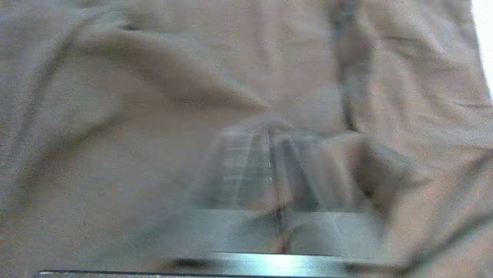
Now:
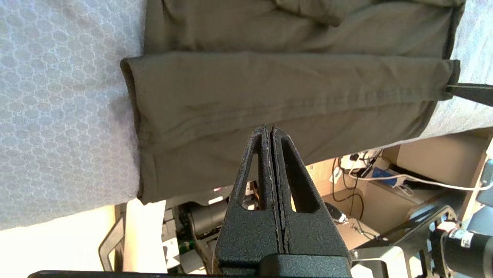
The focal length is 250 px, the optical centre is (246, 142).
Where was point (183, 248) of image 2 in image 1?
out of view
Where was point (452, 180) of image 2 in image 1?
out of view
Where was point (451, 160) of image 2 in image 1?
out of view
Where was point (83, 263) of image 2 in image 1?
out of view
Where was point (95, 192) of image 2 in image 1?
out of view
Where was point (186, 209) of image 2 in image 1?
out of view
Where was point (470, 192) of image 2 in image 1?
out of view
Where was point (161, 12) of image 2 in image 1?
out of view
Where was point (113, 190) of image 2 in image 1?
out of view
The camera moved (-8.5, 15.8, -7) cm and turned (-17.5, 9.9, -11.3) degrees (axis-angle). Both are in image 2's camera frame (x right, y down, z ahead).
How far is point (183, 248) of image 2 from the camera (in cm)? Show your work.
In image 1: out of view, so can't triangulate
Estimated depth ≈ 77.2 cm
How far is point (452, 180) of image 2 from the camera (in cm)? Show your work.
In image 1: out of view, so can't triangulate
Estimated depth ≈ 105.2 cm
